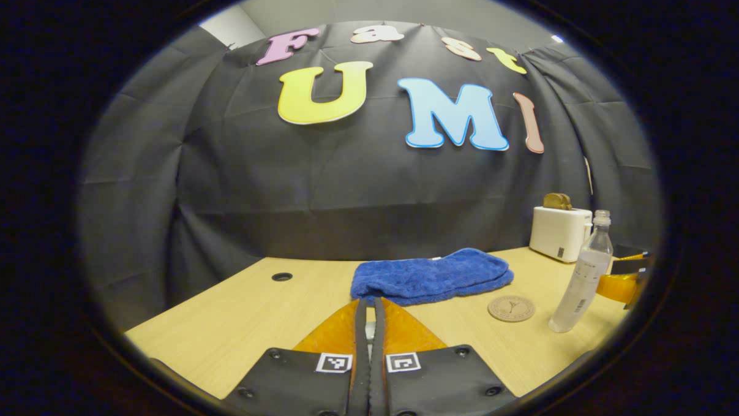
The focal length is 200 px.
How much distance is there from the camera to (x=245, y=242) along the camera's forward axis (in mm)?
579

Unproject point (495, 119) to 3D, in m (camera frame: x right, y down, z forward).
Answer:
(0.472, -0.383, 0.550)

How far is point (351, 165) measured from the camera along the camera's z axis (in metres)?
0.57

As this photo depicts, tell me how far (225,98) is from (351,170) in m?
0.67

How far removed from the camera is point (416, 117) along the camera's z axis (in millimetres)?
561

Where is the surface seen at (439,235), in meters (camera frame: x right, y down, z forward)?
(0.225, 0.098, 0.589)

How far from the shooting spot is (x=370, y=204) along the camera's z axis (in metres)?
0.57

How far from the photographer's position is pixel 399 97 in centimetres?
56.2

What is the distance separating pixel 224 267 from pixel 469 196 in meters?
0.93

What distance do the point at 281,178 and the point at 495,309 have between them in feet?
2.17

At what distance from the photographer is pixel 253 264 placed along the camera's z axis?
53.2cm

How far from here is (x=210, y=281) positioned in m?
0.56

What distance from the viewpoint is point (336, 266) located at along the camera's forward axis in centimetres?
55.4

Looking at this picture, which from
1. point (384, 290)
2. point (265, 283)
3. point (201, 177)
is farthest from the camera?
point (201, 177)

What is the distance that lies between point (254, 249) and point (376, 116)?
2.143 feet

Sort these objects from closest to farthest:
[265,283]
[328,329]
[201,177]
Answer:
[328,329], [265,283], [201,177]

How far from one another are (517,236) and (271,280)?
0.83 m

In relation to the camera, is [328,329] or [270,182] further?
[270,182]

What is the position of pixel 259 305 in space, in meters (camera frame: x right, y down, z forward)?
(-0.220, 0.220, 0.302)

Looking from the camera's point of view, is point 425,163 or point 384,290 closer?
point 384,290

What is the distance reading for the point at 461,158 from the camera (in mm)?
567

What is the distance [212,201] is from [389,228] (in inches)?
24.94

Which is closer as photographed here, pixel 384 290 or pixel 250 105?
pixel 384 290
